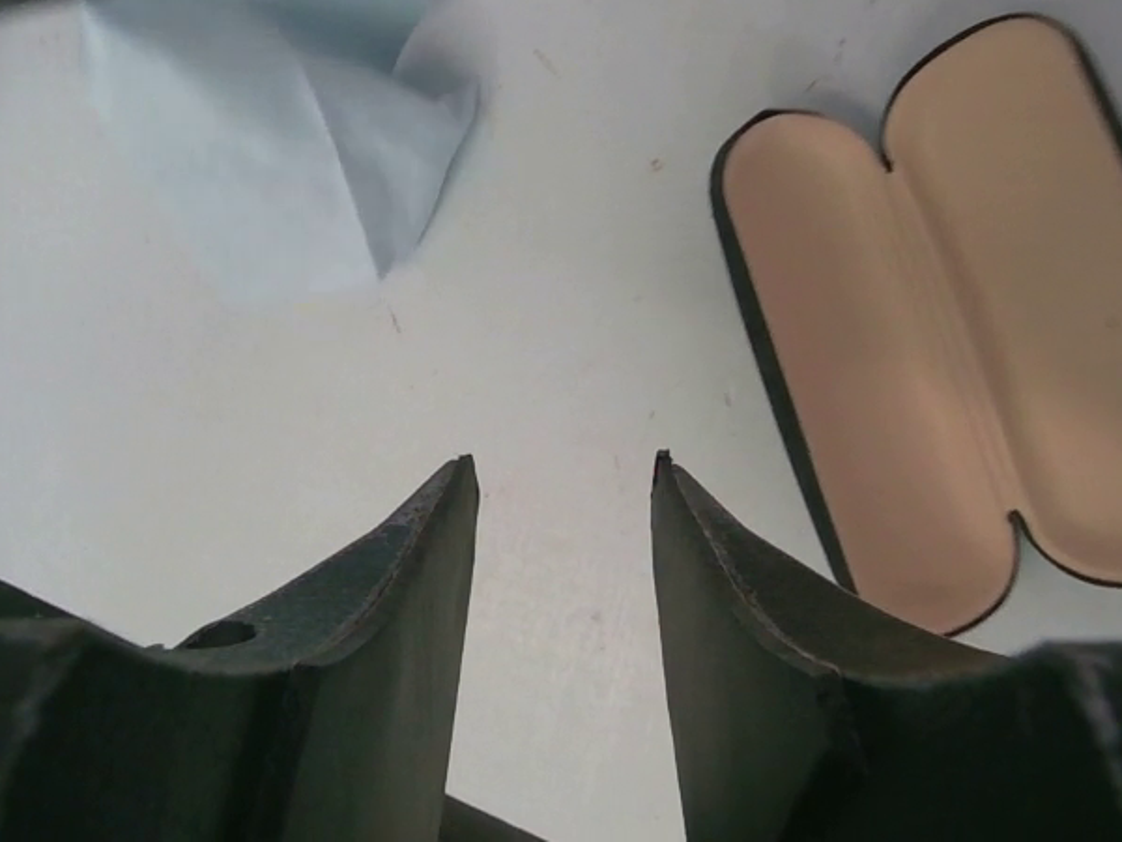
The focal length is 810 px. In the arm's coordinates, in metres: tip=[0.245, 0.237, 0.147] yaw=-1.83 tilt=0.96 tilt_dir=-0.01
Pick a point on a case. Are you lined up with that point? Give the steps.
Case: pixel (990, 356)
Going straight down, the gripper lands at: (695, 453)
Error right in the image ≈ 0.092 m
Error up in the image ≈ 0.031 m
Image right, in the arm's axes = (cos(yaw), sin(yaw)) = (cos(-1.83), sin(-1.83)) = (-0.256, -0.967)
Image up, in the arm's axes = (-sin(yaw), cos(yaw)) = (0.967, -0.256)
Move = error right * image right + error up * image up = 0.092 * (-0.256, -0.967) + 0.031 * (0.967, -0.256) = (0.006, -0.097) m
Target = tip + move = (0.245, 0.237) + (0.006, -0.097) = (0.251, 0.140) m
Distance to move = sqrt(0.006^2 + (-0.097)^2) = 0.097 m
Lined up (within 0.02 m)? 0.097 >= 0.02, so no
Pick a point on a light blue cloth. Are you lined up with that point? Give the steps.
Light blue cloth: pixel (290, 148)
Going straight down, the gripper lands at: (695, 453)
Error right in the image ≈ -0.152 m
Error up in the image ≈ 0.116 m
Image right, in the arm's axes = (cos(yaw), sin(yaw)) = (cos(-1.83), sin(-1.83)) = (-0.256, -0.967)
Image up, in the arm's axes = (-sin(yaw), cos(yaw)) = (0.967, -0.256)
Move = error right * image right + error up * image up = -0.152 * (-0.256, -0.967) + 0.116 * (0.967, -0.256) = (0.151, 0.117) m
Target = tip + move = (0.245, 0.237) + (0.151, 0.117) = (0.396, 0.354) m
Distance to move = sqrt(0.151^2 + 0.117^2) = 0.191 m
Lined up (within 0.02 m)? 0.191 >= 0.02, so no
